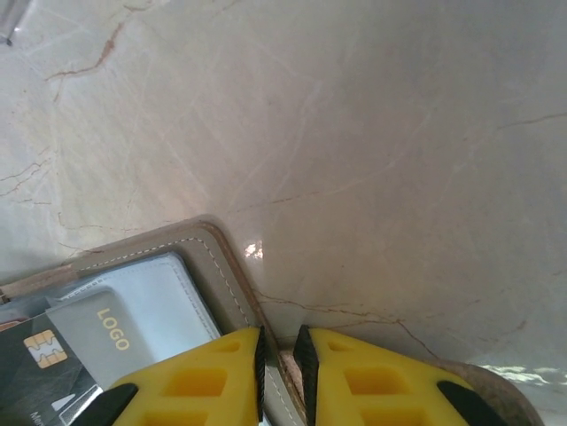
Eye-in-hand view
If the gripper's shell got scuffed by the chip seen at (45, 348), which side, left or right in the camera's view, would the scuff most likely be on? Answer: Left.
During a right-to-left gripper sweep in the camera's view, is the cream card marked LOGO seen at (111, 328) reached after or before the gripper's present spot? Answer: After.
